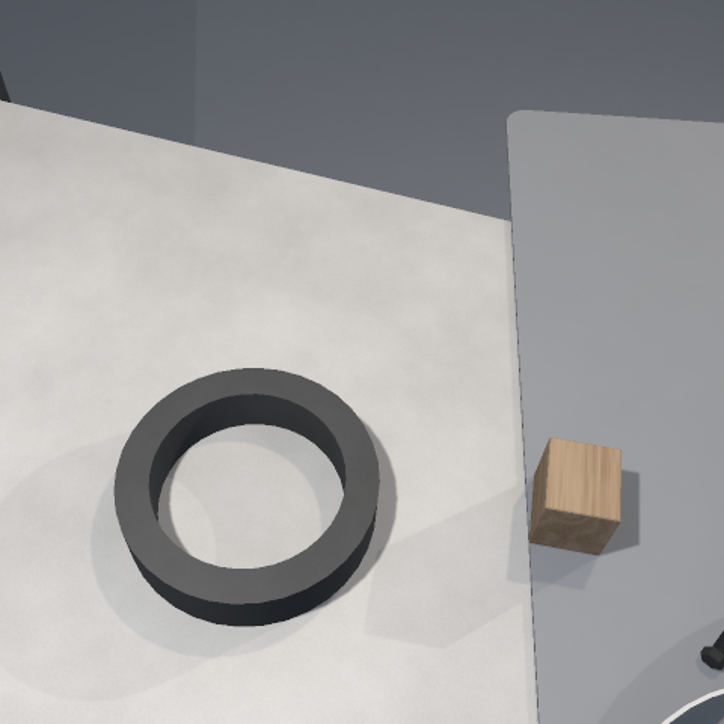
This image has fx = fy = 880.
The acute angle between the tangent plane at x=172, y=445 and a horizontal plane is 90 degrees.
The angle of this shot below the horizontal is 54 degrees.
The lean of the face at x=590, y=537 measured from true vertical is 0 degrees.
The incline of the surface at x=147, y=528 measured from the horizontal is 0 degrees.
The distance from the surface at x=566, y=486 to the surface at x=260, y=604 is 12 cm.
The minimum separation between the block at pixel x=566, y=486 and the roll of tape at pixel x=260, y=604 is 6 cm.
